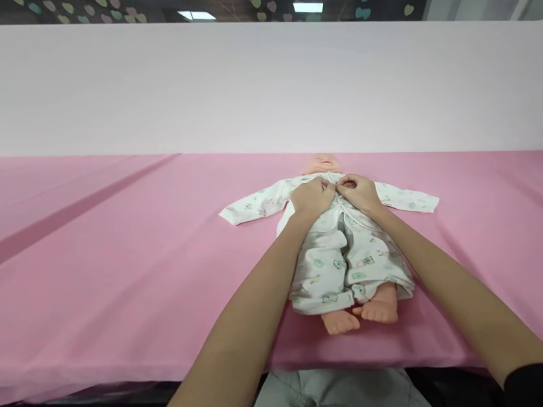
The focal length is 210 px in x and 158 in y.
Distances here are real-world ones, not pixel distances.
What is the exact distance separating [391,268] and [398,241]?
0.069 m

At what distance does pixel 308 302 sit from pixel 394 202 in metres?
0.341

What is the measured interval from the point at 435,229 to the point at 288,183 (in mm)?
339

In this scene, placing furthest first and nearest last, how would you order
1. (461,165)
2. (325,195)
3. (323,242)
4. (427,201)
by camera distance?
1. (461,165)
2. (427,201)
3. (325,195)
4. (323,242)

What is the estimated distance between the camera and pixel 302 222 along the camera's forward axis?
31.0 centimetres

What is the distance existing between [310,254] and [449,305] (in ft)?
0.602

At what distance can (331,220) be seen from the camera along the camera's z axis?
1.120ft

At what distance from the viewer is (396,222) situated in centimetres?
29.2

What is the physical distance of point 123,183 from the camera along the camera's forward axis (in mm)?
717

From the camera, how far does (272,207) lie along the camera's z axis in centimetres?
47.5

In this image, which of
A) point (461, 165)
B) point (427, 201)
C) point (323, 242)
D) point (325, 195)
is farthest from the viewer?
point (461, 165)

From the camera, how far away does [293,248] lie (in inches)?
11.64

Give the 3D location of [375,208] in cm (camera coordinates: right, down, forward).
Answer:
(17.1, 1.2, 31.4)

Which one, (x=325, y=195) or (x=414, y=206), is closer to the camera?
(x=325, y=195)

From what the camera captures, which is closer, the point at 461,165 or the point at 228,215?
the point at 228,215

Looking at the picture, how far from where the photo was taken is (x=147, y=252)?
0.404 m

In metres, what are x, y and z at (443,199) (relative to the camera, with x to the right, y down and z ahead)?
(0.422, -0.012, 0.428)

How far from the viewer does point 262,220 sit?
0.480 metres

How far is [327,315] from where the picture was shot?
9.25 inches

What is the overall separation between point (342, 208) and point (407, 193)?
0.218 meters

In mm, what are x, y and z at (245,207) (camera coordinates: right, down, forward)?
(-54, 12, 476)

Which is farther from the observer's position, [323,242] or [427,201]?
[427,201]

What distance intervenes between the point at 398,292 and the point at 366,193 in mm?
202
